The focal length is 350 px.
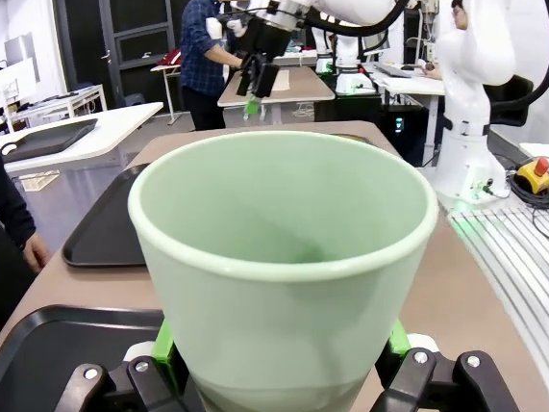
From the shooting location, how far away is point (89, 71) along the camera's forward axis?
173.56 inches

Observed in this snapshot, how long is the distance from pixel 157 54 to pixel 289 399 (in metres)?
5.05

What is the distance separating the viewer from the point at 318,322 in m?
0.07

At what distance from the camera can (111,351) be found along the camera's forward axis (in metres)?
0.30

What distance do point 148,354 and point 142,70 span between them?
505.2 centimetres

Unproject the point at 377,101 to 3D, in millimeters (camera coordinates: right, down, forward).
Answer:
(534, -545, 1710)

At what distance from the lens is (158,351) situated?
103 millimetres

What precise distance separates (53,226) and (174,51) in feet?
9.53

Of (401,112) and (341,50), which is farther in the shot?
(401,112)

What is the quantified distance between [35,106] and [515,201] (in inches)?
176.60

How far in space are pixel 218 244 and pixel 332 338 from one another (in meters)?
0.07

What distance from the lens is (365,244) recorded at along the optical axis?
12.1cm

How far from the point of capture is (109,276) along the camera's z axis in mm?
411

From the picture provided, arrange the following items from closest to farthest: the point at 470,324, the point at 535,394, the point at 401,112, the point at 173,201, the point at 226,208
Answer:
the point at 173,201
the point at 226,208
the point at 535,394
the point at 470,324
the point at 401,112

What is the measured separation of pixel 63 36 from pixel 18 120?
1.75m

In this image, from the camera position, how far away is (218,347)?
7.6 cm

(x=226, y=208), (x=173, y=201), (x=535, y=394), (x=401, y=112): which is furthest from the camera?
(x=401, y=112)

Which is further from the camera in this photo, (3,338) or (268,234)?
(3,338)

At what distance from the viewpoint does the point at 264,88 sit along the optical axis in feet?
1.88

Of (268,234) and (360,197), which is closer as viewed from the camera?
(360,197)

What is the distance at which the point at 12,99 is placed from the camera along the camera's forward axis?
289.2 cm

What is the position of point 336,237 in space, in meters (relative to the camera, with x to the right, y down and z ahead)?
(0.024, 0.012, 0.131)

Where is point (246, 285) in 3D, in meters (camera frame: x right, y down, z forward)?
(-0.005, 0.014, 0.061)
